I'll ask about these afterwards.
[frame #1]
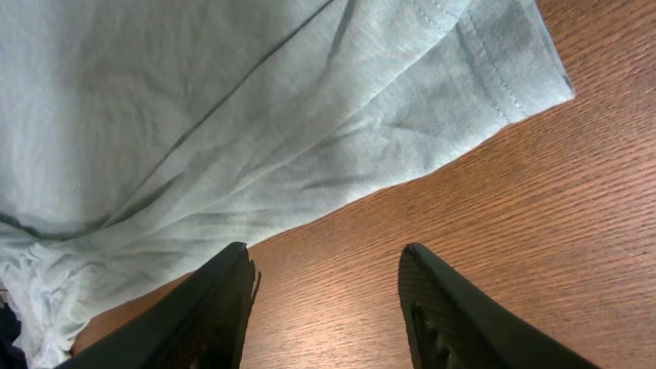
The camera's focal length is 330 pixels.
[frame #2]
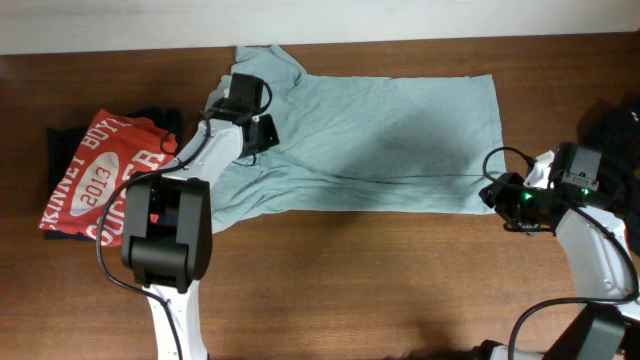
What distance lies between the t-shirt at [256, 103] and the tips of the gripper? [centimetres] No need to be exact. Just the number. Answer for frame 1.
13

